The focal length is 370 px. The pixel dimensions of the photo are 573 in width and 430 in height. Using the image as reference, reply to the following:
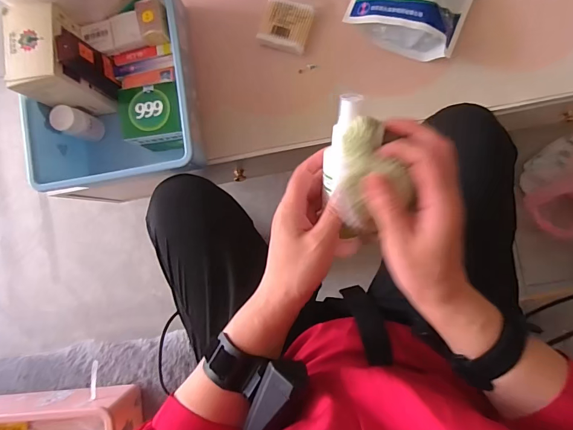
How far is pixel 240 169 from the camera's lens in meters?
0.70

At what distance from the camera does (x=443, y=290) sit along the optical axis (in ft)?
0.92

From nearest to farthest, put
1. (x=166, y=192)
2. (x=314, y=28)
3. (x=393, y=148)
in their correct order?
(x=393, y=148)
(x=166, y=192)
(x=314, y=28)

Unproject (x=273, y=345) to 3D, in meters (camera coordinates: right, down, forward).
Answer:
(-0.011, 0.114, 0.326)

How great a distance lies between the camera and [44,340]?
1054 millimetres

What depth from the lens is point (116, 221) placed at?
1016mm

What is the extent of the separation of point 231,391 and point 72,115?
1.516 ft

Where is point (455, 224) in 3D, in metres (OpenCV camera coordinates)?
(0.129, 0.007, 0.278)

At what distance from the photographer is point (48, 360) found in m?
0.63

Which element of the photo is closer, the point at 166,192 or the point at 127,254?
the point at 166,192

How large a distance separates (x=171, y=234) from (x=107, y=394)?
0.27 metres

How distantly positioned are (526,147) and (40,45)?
0.97 m

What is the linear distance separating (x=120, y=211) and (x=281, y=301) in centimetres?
84.5

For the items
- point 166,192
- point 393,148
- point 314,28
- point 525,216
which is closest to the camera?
point 393,148

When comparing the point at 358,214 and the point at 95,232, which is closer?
the point at 358,214

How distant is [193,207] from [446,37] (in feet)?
1.41

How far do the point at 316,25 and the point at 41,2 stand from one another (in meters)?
0.37

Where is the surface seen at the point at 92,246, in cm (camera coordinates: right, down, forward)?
(-52.6, 8.5, 101.7)

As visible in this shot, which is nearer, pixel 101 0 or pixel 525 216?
pixel 101 0

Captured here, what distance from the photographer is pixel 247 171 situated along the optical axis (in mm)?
692

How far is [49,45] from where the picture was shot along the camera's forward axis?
19.26 inches

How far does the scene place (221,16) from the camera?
23.59 inches

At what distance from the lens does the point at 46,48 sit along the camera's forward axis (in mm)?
489
